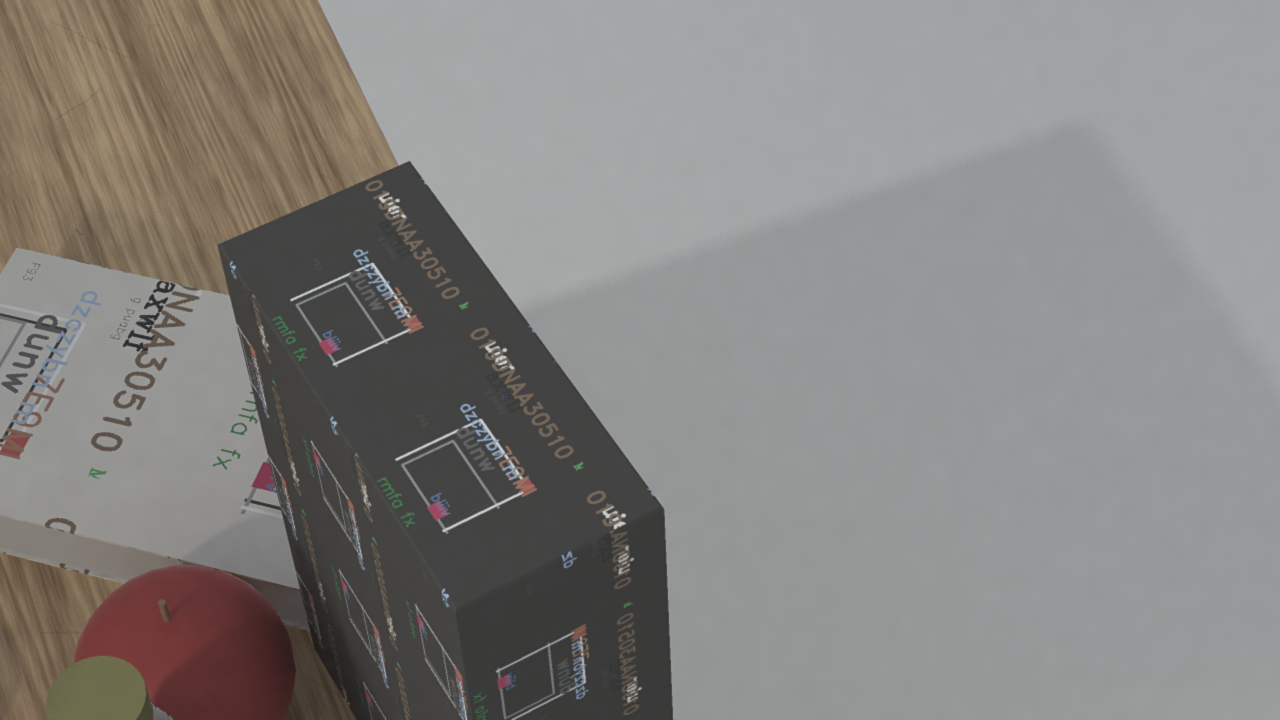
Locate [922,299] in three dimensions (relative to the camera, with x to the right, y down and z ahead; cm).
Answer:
(23.0, -4.9, 212.6)

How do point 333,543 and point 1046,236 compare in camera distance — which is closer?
point 333,543

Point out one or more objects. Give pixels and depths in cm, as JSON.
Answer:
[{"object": "box", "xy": [443, 475], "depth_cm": 71.2}]

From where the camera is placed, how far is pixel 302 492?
0.820 m

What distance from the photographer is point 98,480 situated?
958 mm

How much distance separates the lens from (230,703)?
0.865 m

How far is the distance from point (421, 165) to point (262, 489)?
1302 mm

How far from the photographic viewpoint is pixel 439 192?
87.27 inches

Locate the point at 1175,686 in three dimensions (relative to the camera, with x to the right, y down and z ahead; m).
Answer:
(0.388, 0.237, 1.891)

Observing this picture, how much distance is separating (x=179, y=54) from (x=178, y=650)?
35.9 centimetres

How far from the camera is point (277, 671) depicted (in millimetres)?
880

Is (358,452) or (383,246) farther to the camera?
(383,246)

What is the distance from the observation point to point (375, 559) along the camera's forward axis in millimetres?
756

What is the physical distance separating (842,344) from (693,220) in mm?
181

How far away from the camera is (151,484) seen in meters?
0.956

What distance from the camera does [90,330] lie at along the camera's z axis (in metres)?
1.003

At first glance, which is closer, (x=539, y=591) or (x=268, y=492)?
(x=539, y=591)

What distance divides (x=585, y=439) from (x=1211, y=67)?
166.9 centimetres
